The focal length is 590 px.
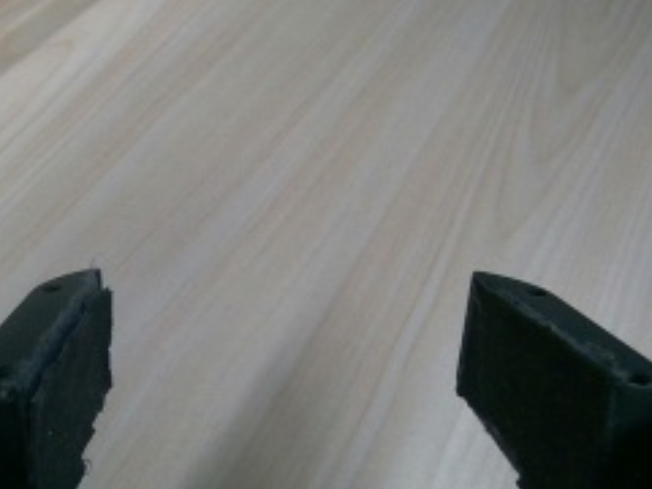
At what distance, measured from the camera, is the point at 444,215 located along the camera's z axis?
0.204 metres

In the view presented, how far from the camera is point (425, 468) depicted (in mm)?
157

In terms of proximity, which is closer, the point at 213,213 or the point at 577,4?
the point at 213,213

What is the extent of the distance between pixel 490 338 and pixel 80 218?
0.127 metres

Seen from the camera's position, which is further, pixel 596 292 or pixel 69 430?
pixel 596 292

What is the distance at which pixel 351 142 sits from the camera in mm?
213

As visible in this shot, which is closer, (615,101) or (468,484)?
(468,484)

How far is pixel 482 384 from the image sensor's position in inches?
3.90

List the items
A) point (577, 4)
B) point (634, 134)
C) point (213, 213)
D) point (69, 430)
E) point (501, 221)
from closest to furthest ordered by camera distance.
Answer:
point (69, 430)
point (213, 213)
point (501, 221)
point (634, 134)
point (577, 4)

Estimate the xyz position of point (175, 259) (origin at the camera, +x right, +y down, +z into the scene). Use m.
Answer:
(-0.045, 0.004, 0.172)

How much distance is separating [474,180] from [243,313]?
0.319 feet

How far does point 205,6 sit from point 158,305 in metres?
0.133

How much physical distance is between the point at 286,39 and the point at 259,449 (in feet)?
0.517

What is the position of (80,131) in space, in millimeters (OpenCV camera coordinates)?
(-82, -38, 189)

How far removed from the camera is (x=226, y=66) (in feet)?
0.719

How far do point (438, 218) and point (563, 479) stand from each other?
5.08 inches

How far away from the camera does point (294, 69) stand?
22.6cm

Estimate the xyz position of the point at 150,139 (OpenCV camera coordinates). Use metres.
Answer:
(-0.059, -0.035, 0.194)

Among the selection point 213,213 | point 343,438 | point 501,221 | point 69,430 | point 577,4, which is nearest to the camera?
point 69,430

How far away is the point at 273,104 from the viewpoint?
0.702 ft

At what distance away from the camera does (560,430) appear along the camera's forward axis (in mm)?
81

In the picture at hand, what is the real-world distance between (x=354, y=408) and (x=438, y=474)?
0.027m

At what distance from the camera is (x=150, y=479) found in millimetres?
139
